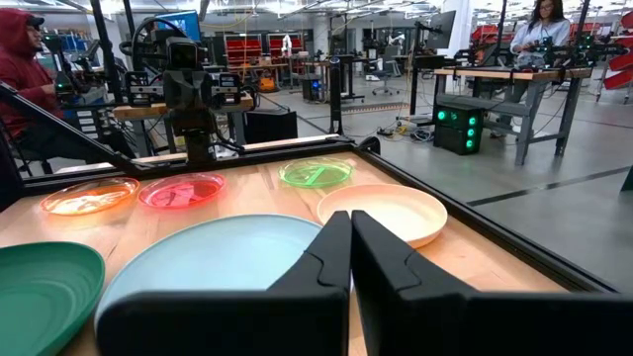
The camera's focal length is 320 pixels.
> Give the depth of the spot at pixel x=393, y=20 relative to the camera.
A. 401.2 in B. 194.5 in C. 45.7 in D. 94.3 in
B
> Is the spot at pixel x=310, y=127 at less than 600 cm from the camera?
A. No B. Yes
B
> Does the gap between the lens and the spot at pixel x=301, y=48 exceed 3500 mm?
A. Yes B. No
A
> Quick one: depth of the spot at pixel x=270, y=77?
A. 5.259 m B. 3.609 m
A
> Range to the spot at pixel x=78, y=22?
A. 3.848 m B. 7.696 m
A
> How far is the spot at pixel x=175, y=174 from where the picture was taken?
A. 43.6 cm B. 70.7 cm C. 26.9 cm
B
